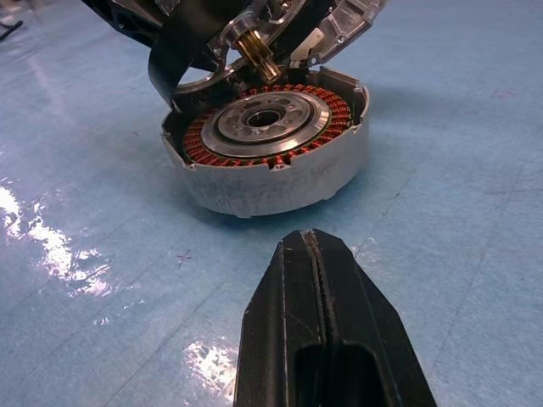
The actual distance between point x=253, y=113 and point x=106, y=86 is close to 21.4cm.
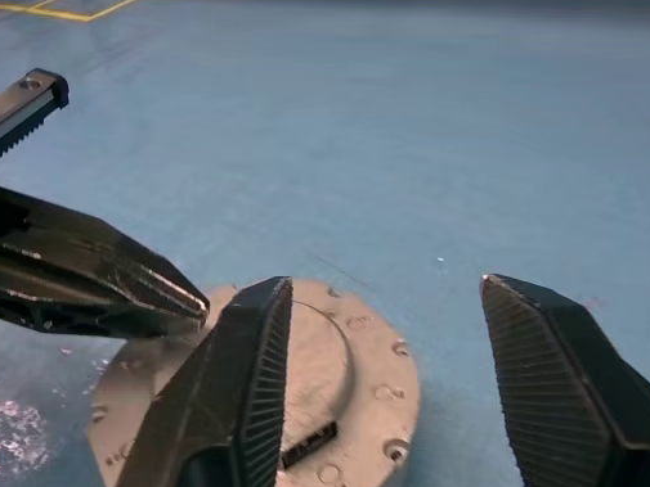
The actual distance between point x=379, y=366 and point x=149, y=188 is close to 21.8cm.
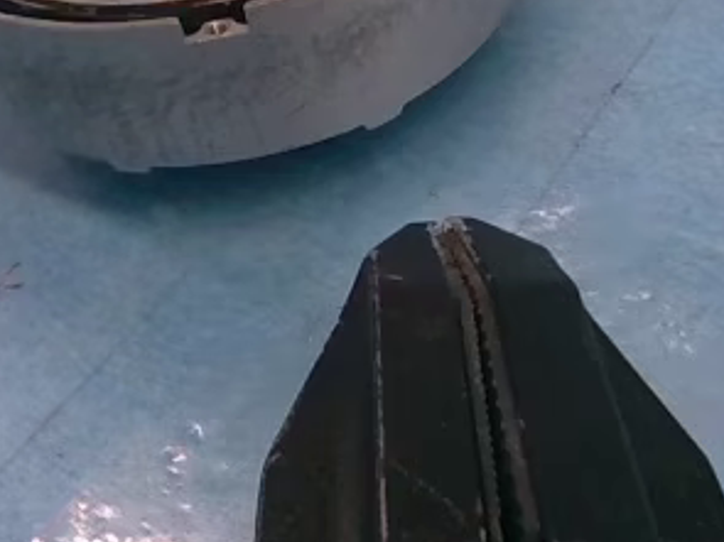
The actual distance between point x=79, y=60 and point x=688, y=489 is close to 8.9cm.
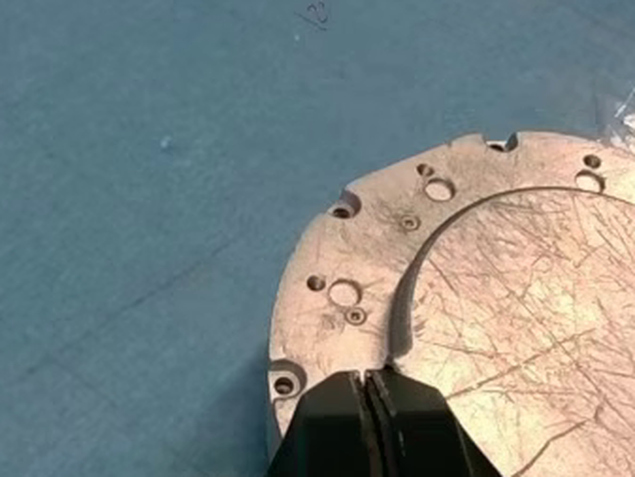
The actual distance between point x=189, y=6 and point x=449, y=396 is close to 14.1cm.
